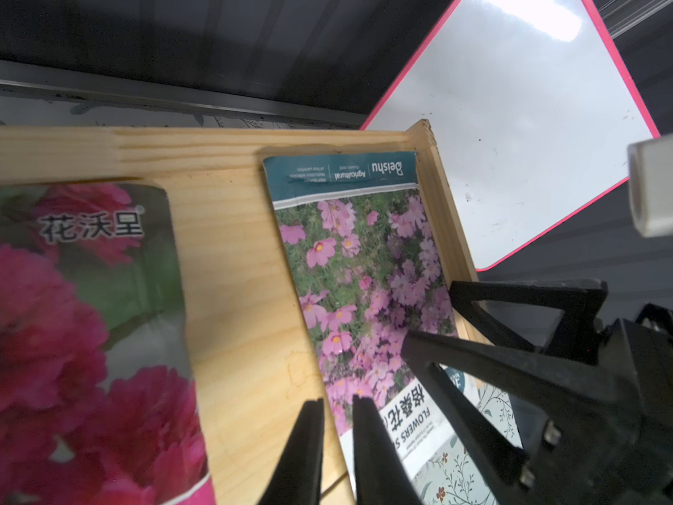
Operator: Which of pixel (332, 471) and pixel (578, 144) is at the greater distance from the camera? Return JSON.
Robot: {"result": "pixel (578, 144)"}
Operator: what is distance of pixel (199, 443) to the camera
In inches, please. Return JSON.
Robot: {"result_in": 4.0}
Operator: Guess how far pixel (207, 111) is from the lens. In inches, please. Return JSON.
Robot: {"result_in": 13.9}
Operator: What is the direct line distance between pixel (658, 89) and pixel (190, 320)? In inches, please. Return JSON.
Robot: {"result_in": 26.0}
Operator: What depth does the camera see pixel (658, 89) at? In inches, please. Return JSON.
Robot: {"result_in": 16.4}
Operator: depth check: pixel (63, 403) vs pixel (190, 320), which is farther
Return JSON.
Robot: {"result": "pixel (190, 320)"}
Operator: Estimate the real-world distance between pixel (207, 111) and pixel (332, 471). In inches, please. Return JSON.
Robot: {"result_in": 14.9}
